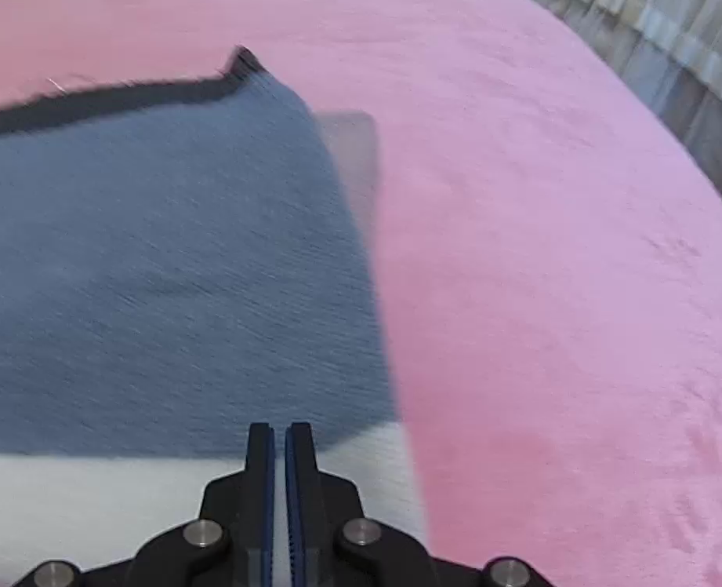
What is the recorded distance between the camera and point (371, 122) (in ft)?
0.771

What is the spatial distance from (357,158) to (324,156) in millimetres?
24

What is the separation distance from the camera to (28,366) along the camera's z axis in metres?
0.117

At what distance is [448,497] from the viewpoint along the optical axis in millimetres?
134

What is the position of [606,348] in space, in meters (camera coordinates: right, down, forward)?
(0.103, 0.021, 0.180)

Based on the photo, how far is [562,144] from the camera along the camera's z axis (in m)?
0.279

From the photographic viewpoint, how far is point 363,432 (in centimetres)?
12.9

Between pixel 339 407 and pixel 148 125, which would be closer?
pixel 339 407

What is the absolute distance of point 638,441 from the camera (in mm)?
156

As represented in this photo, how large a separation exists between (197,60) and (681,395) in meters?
0.328

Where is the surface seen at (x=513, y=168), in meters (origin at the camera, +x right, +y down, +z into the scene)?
(0.084, -0.067, 0.246)

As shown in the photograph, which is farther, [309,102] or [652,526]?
[309,102]

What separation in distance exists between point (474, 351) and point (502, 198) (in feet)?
0.308

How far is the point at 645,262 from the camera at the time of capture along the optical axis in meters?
0.222

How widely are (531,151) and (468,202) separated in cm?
7.9

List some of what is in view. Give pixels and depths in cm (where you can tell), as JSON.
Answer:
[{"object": "beige cover", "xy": [707, 7]}, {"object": "pink bed", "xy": [589, 282], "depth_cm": 20.2}]

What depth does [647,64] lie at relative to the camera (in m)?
0.826
